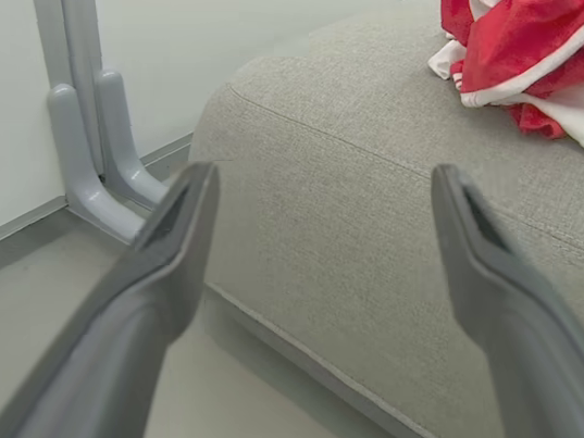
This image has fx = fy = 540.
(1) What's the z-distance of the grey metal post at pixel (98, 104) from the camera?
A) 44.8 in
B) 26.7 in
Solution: B
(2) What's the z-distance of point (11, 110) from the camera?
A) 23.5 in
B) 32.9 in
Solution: A
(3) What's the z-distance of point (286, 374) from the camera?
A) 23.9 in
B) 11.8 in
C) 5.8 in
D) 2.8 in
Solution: A
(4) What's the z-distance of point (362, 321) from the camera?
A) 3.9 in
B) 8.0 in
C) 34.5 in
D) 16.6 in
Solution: D
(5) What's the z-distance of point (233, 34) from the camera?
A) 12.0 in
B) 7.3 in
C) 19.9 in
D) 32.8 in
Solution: D
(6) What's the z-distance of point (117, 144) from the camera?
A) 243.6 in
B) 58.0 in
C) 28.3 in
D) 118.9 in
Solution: C
